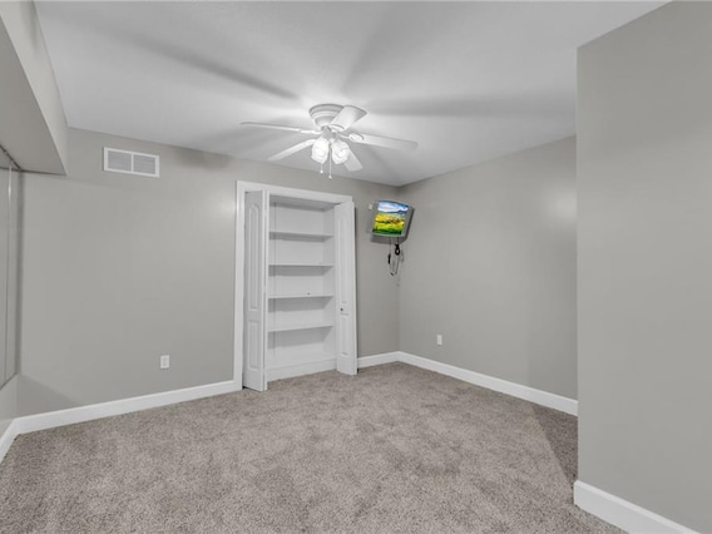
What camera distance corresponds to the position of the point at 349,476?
232 centimetres

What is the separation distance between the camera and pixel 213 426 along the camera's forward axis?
313 centimetres

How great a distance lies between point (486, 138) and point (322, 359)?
321cm

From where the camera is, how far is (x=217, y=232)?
402 cm

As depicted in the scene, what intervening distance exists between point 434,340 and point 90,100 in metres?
4.17

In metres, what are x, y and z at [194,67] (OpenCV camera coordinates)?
(-0.99, -1.23, 2.33)

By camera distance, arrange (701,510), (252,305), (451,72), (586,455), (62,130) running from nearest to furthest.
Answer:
(701,510), (586,455), (451,72), (62,130), (252,305)

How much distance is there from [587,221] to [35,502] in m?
3.43

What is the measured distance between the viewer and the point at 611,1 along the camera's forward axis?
1.68m

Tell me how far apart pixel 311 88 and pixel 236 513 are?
103 inches

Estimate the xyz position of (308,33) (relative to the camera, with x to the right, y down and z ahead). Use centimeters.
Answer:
(-25, -125, 199)

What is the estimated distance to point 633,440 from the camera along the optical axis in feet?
5.80

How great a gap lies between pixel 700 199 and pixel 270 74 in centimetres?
241

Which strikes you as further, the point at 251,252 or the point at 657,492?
the point at 251,252

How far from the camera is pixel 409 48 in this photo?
82.3 inches

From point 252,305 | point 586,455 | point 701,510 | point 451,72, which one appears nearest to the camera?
point 701,510

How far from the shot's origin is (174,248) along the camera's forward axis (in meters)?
3.78

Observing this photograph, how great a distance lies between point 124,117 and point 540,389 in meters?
4.42

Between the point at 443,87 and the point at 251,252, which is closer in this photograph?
the point at 443,87

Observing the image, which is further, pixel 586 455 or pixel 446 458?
pixel 446 458

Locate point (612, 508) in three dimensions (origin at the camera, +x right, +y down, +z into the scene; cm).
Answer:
(130, 122, 182)

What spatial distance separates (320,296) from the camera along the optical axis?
16.4ft

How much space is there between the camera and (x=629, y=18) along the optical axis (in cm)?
178
